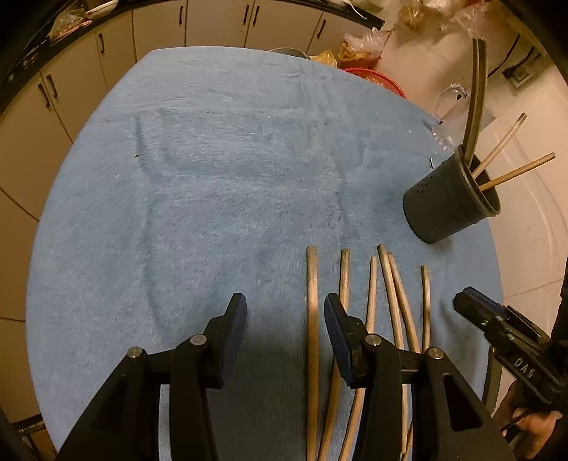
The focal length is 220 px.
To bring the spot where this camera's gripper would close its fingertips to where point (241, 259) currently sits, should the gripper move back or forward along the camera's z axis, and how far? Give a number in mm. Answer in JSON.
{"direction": "forward", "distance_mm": 25}

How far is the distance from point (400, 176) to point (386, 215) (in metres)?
0.077

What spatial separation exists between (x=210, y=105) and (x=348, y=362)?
26.1cm

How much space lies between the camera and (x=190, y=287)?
0.458 ft

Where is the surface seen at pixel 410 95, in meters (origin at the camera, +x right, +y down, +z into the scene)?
(0.513, -0.597, 0.613)

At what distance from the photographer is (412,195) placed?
0.687 ft

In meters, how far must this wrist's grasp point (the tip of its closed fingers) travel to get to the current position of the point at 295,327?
0.034

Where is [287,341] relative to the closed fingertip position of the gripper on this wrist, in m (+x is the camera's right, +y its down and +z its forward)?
(0.003, 0.036, 0.014)

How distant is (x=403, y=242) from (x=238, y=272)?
16.7 centimetres

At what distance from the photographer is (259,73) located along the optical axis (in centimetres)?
24.4

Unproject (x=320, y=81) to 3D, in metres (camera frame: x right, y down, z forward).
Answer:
(0.059, -0.261, 0.275)

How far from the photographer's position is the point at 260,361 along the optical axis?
0.135 meters

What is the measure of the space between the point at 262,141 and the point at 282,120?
4.6 centimetres

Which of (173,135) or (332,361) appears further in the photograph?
(173,135)

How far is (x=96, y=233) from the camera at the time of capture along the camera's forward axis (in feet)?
0.423

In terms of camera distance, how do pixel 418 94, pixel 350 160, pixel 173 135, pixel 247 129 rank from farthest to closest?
1. pixel 418 94
2. pixel 350 160
3. pixel 247 129
4. pixel 173 135

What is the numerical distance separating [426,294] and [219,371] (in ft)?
0.694

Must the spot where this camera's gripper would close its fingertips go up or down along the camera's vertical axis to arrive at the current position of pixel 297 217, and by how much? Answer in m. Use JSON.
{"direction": "up", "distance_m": 0.056}

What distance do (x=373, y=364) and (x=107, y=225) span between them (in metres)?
0.197

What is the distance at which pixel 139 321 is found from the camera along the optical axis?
4.78 inches

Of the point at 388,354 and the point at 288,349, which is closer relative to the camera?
the point at 388,354

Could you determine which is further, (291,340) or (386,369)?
(291,340)

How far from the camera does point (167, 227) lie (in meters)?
0.148

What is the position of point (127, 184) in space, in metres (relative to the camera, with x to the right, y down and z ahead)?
(-0.135, -0.051, 0.148)

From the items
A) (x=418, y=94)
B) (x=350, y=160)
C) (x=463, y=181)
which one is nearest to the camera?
(x=463, y=181)

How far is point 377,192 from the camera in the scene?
0.217 meters

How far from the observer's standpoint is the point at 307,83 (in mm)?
262
